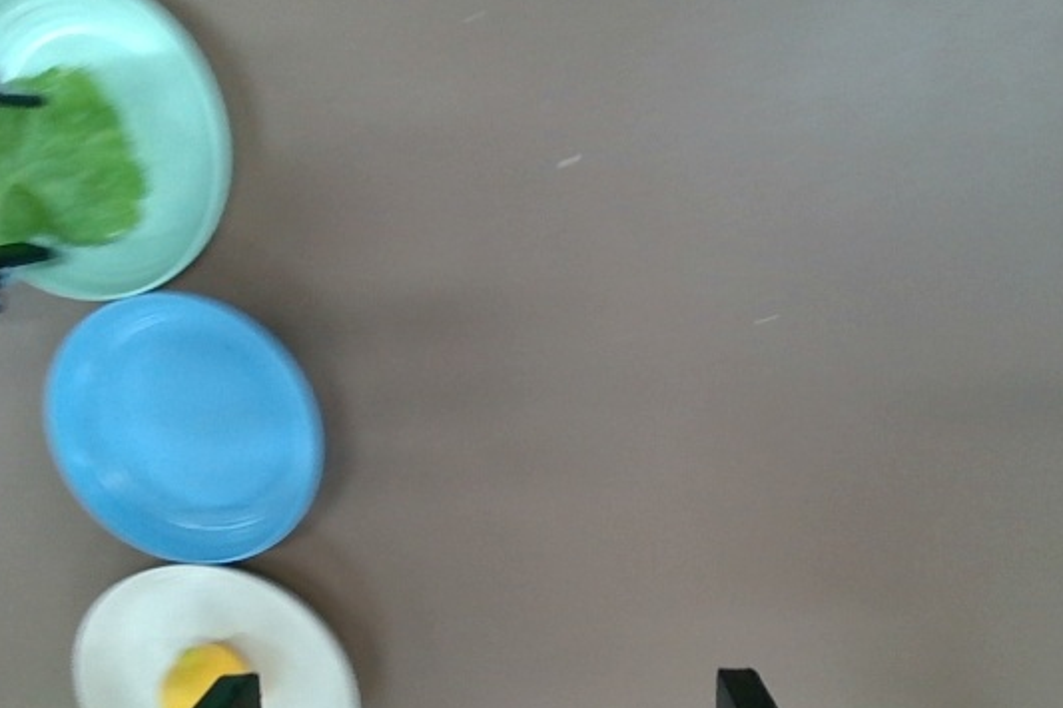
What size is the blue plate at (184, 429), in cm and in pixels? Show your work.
Real span ≈ 19.9 cm
Opposite edges: (46, 427), (322, 427)
Span in pixels = 322 − 46 = 276 px
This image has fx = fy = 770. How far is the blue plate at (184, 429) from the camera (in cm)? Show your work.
Depth = focal length × real span / span in pixels = 770 × 19.9 / 276 = 55.5 cm
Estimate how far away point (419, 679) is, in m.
0.608
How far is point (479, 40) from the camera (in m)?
0.470
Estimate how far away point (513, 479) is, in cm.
55.0
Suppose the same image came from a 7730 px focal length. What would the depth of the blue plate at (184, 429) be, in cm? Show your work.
Depth = focal length × real span / span in pixels = 7730 × 19.9 / 276 = 557.3 cm
